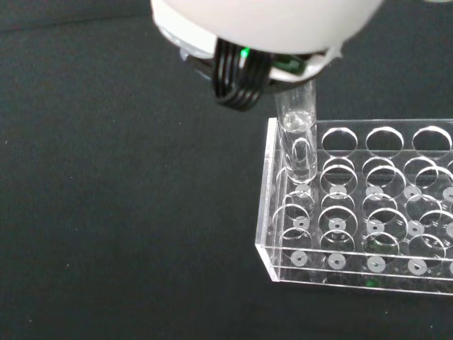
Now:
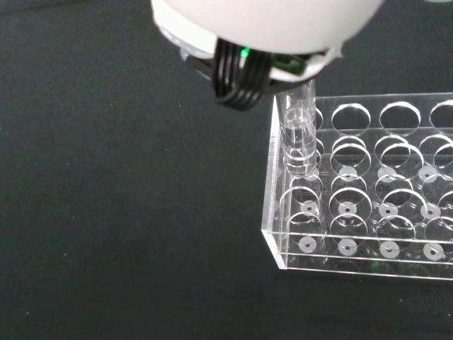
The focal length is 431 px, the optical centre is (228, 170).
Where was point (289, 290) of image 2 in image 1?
[281, 302]
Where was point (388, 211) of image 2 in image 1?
[375, 227]
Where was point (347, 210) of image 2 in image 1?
[337, 226]
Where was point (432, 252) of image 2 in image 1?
[416, 267]
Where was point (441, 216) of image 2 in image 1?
[423, 233]
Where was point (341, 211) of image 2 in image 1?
[331, 227]
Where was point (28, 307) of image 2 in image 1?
[31, 315]
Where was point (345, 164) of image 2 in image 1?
[335, 183]
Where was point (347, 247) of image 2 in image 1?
[336, 261]
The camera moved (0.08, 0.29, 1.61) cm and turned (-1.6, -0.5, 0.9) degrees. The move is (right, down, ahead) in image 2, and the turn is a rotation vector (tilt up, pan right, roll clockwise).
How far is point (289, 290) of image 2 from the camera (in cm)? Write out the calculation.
Match in image 1: (281, 302)
Lens distortion: small
Without the rotation = (281, 302) rotated by (1.6, 0.5, -0.9) degrees = (286, 288)
Shift in x = 286 − 289 = -3 px, too small to triangulate
Depth by eye ≈ 26.3 cm
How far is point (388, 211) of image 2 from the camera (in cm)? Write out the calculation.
Match in image 1: (375, 227)
Lens distortion: small
Without the rotation = (375, 227) rotated by (1.6, 0.5, -0.9) degrees = (380, 213)
Shift in x = 380 − 388 = -8 px, too small to triangulate
Depth by eye ≈ 26.5 cm
